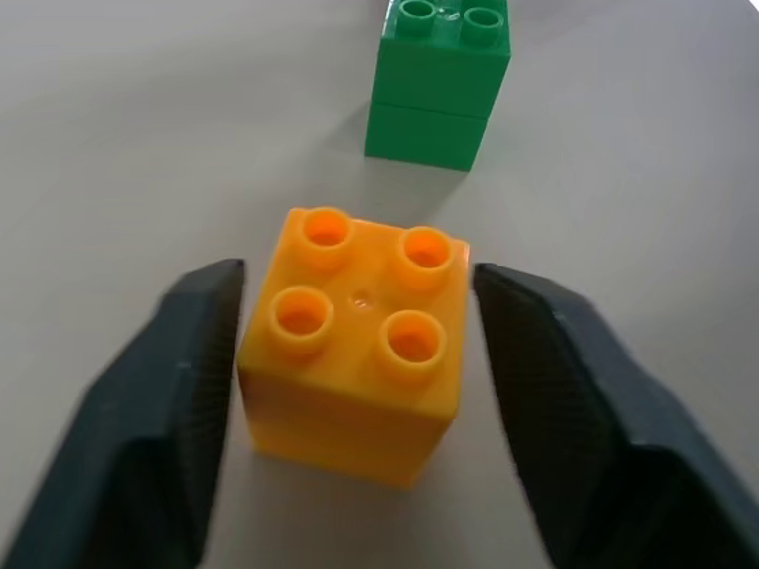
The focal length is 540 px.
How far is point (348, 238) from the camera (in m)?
0.09
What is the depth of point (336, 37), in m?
0.19
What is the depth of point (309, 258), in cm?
9.1
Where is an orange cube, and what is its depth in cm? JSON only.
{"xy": [355, 343], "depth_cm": 8.3}
